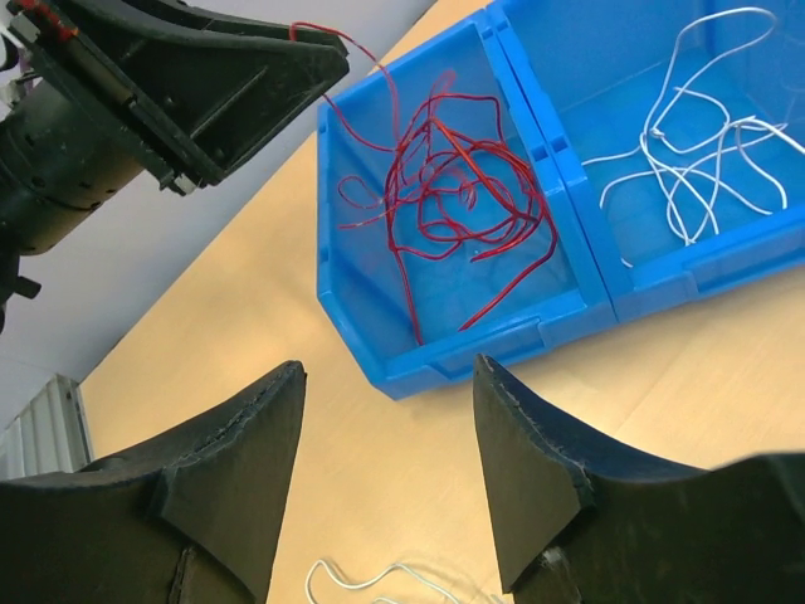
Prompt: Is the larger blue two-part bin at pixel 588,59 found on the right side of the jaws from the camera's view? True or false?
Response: true

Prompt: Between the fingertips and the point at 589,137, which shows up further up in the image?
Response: the point at 589,137

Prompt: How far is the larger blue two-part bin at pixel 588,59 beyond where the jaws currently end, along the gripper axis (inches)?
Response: 12.3

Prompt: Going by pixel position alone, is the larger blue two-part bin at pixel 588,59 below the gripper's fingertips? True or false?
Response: false

